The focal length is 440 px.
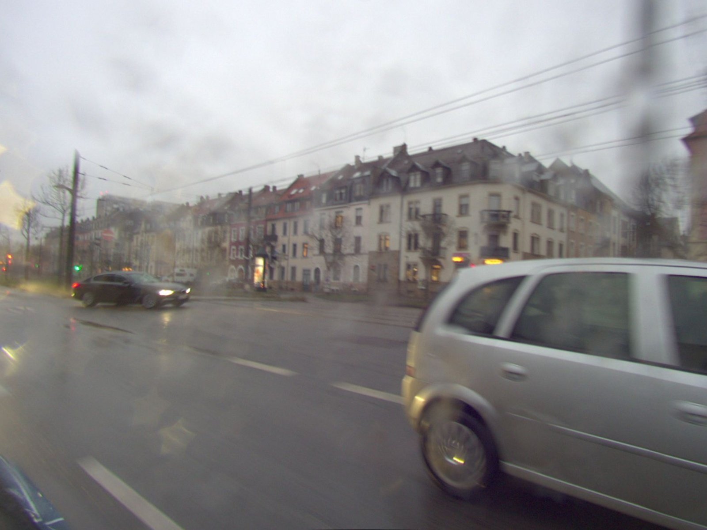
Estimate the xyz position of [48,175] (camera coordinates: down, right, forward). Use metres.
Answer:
(-5.74, -19.92, 29.56)

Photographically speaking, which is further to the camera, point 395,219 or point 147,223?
point 395,219

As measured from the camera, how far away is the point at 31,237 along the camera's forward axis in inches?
1598

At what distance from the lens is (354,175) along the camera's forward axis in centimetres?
6242

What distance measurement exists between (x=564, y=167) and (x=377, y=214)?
34.4 m

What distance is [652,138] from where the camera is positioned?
5.16 meters

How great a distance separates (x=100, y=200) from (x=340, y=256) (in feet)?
117

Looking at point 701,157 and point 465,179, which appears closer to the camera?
point 701,157

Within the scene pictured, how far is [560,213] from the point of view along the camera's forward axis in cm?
5217

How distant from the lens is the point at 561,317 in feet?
8.47

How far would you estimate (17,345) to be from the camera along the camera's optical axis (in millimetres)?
8957

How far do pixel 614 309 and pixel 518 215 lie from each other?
4529cm

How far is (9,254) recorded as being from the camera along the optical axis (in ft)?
163

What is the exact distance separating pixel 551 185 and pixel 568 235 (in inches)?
296

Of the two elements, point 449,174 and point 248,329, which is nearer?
point 248,329

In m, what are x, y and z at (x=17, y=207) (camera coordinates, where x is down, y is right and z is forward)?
(-5.03, -30.01, 40.47)

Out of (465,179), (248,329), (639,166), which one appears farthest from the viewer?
(465,179)

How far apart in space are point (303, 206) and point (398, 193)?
751 inches

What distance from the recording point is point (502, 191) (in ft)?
142

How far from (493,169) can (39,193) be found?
3764 cm

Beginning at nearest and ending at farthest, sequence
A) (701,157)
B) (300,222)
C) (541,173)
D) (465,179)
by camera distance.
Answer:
(701,157) → (465,179) → (541,173) → (300,222)

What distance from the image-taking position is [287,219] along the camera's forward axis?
217 feet

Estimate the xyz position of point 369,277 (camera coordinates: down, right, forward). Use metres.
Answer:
(1.41, 1.93, 53.54)
